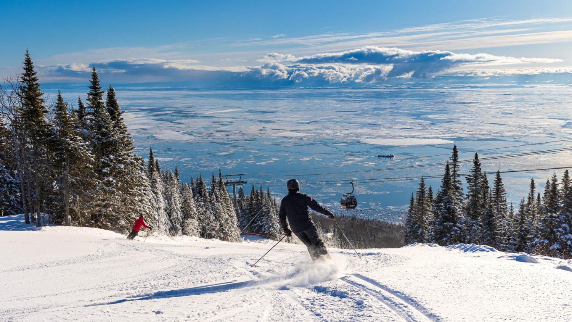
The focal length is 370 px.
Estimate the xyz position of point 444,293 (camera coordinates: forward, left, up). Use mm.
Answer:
(5078, -2209, -1849)

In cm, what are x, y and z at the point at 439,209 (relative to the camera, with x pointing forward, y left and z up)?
(3416, -1433, -455)

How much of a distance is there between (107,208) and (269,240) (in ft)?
97.8

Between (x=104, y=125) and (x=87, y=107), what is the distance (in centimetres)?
238

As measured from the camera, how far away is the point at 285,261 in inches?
322

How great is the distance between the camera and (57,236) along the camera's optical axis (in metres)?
13.9

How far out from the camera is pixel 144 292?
593 cm

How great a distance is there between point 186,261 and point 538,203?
58879 mm

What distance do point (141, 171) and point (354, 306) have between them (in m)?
27.8

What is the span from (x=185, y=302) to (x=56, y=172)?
2182 centimetres

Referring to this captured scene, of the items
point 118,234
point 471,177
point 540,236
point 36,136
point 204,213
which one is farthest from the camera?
point 204,213

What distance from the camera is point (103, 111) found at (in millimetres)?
25703

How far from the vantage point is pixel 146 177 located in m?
31.6

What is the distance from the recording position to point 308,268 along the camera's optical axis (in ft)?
22.8

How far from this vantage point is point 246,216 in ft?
222

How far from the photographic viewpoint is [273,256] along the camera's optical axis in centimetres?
912

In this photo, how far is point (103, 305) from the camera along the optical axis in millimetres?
5199

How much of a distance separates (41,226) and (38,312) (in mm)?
16849

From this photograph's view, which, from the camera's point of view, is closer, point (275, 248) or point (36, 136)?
point (275, 248)

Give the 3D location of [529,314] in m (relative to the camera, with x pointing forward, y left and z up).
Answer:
(4.23, -2.83, -1.78)

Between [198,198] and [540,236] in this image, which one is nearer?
[540,236]

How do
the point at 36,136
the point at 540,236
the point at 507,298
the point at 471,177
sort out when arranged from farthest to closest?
the point at 471,177, the point at 540,236, the point at 36,136, the point at 507,298

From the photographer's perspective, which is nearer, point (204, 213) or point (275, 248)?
point (275, 248)
